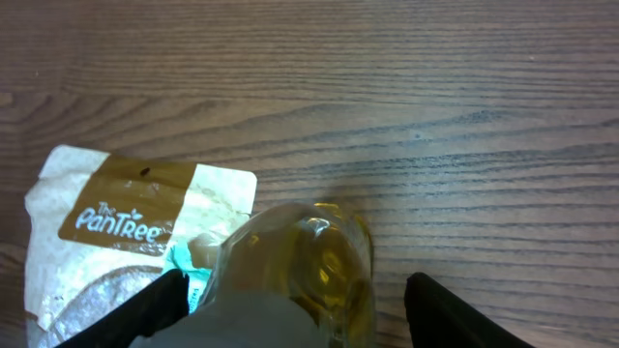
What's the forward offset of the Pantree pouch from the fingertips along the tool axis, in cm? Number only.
10.0
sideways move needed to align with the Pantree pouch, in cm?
left: 12.2
